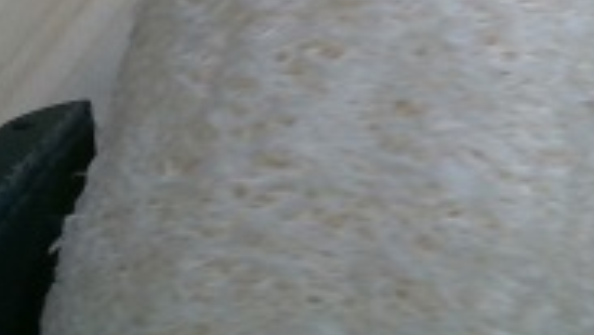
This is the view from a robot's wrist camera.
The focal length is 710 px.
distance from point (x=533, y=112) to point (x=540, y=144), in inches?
0.1
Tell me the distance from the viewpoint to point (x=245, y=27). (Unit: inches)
2.6
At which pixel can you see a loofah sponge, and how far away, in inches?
(x=381, y=196), 2.3 inches
